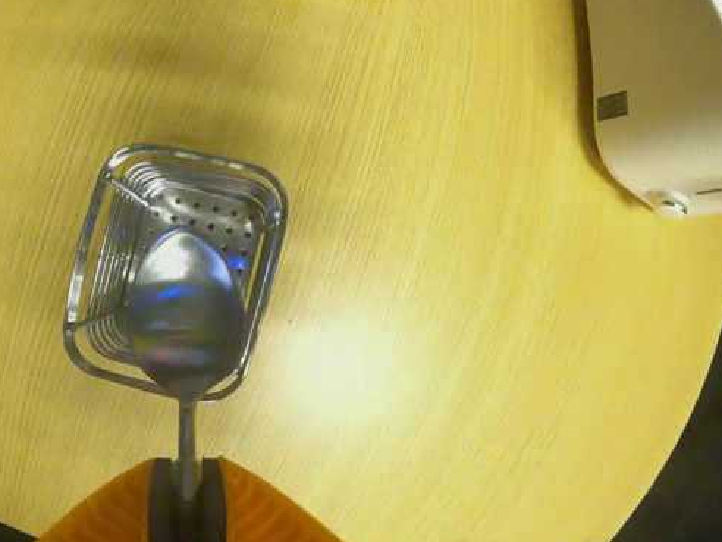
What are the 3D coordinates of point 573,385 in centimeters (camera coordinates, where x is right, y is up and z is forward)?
(17.2, -9.5, 34.0)

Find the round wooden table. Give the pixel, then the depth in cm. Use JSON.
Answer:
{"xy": [414, 320], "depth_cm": 30.7}

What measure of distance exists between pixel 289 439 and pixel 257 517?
19.4 centimetres

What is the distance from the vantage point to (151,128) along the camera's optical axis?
27.1cm

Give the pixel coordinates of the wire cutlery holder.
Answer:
[244,185]

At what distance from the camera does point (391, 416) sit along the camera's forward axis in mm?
303

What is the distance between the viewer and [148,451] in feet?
0.879

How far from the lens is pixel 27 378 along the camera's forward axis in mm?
250

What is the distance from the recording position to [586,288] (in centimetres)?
34.2

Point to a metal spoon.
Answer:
(184, 315)

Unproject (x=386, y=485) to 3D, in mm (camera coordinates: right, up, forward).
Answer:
(28, -165, 303)

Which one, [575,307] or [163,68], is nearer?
[163,68]

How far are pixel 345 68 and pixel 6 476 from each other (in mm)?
409

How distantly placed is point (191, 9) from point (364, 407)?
33.1cm

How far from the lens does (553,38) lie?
0.347m

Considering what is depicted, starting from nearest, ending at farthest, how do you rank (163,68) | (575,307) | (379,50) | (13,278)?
1. (13,278)
2. (163,68)
3. (379,50)
4. (575,307)

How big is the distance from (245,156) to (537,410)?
0.946ft

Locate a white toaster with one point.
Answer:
[687,93]

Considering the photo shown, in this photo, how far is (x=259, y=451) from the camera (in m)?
0.283

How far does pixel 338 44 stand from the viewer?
0.988 ft

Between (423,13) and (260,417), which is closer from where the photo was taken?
(260,417)
